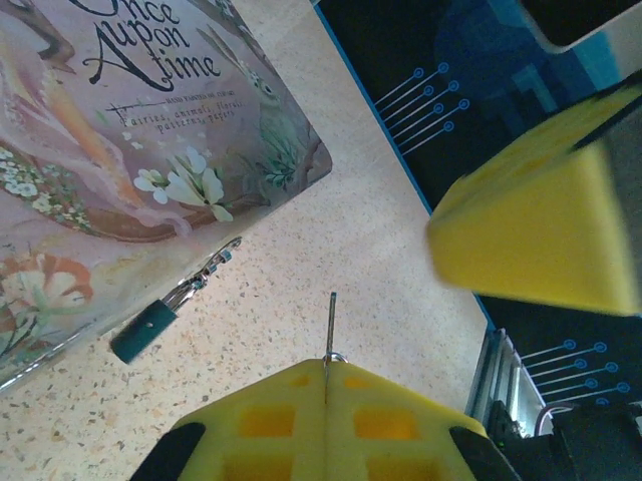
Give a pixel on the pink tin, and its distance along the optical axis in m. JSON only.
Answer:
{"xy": [120, 150], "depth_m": 0.123}

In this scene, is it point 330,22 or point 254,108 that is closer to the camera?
point 254,108

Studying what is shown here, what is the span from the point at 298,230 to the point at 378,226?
0.17 m

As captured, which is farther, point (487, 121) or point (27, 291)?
point (487, 121)

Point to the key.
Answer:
[331,323]

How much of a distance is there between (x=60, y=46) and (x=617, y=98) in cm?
16.0

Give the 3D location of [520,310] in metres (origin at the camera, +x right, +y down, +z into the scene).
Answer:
(0.350, 0.123, 0.682)

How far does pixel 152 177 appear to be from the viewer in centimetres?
12.9

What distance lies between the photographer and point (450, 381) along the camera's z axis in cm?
44.0

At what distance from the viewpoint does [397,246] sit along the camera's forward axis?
0.50 meters

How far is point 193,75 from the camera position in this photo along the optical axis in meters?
0.17

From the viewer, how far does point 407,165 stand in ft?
2.40

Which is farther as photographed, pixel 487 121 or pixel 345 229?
pixel 487 121

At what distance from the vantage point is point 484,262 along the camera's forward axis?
0.09 m

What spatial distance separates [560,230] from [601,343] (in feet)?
2.32

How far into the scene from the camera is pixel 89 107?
0.12m

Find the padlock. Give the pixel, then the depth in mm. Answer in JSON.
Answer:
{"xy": [143, 332], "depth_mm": 153}

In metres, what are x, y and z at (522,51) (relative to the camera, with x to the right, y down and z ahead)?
(0.320, -0.300, 0.615)

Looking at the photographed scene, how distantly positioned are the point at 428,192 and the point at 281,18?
38.7cm

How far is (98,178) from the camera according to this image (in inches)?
4.45
